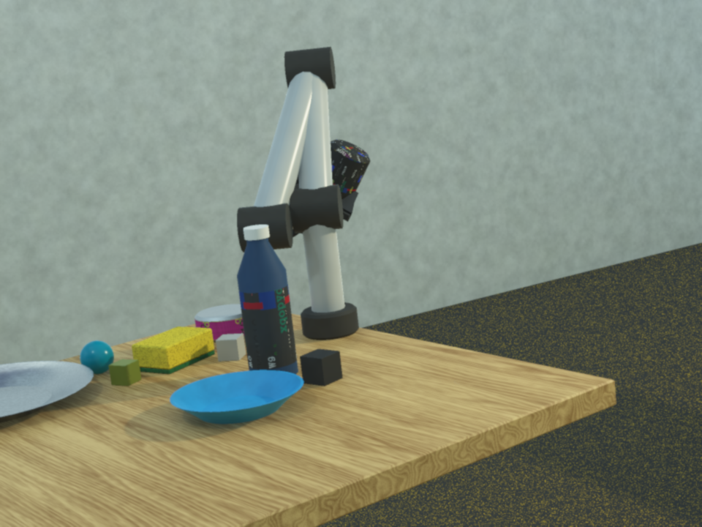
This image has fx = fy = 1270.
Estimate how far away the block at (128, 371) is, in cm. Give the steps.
True size: about 3.8 cm
Opposite edges: (109, 375), (140, 370)
Apparent size = sqrt((140 - 109)^2 + (375 - 370)^2) = 31 px
Distance from the camera = focal length * true size / apparent size = 1270 * 3.8 / 31 = 155.7 cm
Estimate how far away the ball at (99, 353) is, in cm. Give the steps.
True size: about 3.7 cm
Opposite edges: (88, 367), (107, 344)
Apparent size = sqrt((107 - 88)^2 + (367 - 344)^2) = 30 px
Distance from the camera = focal length * true size / apparent size = 1270 * 3.7 / 30 = 156.6 cm
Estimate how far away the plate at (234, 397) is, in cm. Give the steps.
True size: about 13.9 cm
Opposite edges: (175, 406), (300, 388)
Apparent size = sqrt((300 - 175)^2 + (406 - 388)^2) = 126 px
Distance from the camera = focal length * true size / apparent size = 1270 * 13.9 / 126 = 140.1 cm
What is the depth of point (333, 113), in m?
4.69
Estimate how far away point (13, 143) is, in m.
4.11
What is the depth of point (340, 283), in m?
1.71
